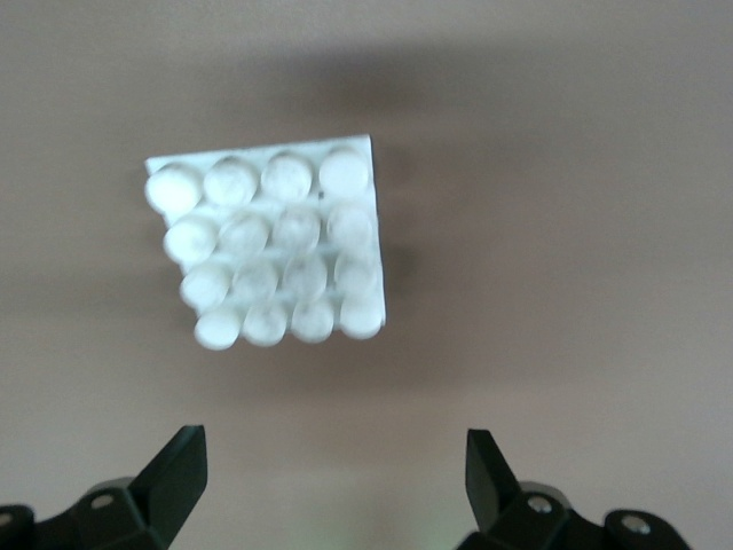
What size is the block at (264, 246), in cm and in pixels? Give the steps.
Actual size ~ 12.5 cm
Edges: (169, 257), (378, 235)
Apparent size = sqrt((378 - 169)**2 + (257 - 235)**2) = 210 px
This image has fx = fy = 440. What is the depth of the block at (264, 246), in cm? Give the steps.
Depth = focal length * actual size / apparent size = 440 * 12.5 / 210 = 26.2 cm
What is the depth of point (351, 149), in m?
0.244
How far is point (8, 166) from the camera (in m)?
0.261
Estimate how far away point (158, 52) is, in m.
0.232
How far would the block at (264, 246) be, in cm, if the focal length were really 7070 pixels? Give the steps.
Depth = focal length * actual size / apparent size = 7070 * 12.5 / 210 = 420.8 cm
